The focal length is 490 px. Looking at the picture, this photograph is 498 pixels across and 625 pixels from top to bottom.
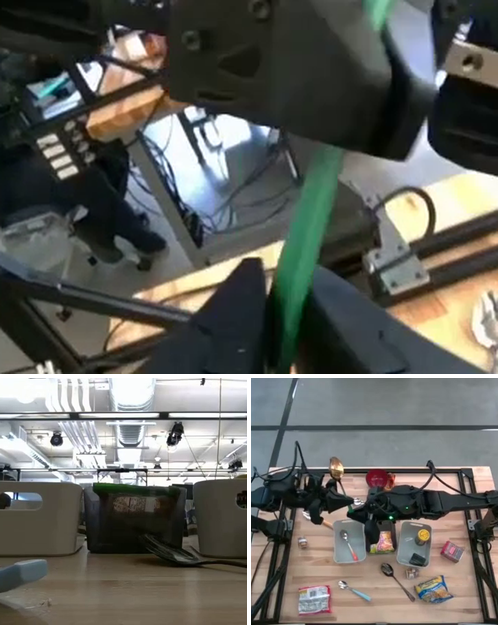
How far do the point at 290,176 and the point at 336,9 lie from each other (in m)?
2.047

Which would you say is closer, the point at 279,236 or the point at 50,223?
the point at 279,236

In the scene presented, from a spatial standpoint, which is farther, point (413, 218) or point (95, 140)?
point (95, 140)

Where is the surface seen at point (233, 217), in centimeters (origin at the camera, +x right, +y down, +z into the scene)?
(-6.6, 12.4, 201.2)

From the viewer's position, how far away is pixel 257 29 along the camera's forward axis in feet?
0.386

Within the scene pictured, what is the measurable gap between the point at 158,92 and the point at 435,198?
1.066m

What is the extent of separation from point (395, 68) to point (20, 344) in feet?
1.889

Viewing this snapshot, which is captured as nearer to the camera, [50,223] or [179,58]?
[179,58]

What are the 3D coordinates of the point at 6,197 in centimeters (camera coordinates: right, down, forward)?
(-99.1, 4.3, 196.3)

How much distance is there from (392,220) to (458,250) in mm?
109

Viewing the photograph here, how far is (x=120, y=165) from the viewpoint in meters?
1.968

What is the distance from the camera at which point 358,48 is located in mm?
72

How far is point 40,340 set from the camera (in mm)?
538

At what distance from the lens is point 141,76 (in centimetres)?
164.6

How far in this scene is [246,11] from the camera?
0.382 ft

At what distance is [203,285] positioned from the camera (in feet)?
2.388

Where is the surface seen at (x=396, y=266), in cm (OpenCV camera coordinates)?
(17.8, 9.6, 59.0)

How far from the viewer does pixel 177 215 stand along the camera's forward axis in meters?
1.706

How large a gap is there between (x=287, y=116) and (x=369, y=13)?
0.021m

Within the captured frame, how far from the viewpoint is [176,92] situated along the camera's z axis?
0.124 metres

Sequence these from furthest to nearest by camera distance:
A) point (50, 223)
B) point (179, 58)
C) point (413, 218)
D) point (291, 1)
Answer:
point (50, 223)
point (413, 218)
point (179, 58)
point (291, 1)

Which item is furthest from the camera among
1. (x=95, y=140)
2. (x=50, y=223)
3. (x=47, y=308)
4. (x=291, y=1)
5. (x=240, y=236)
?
(x=50, y=223)

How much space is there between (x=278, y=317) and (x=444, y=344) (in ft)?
1.651
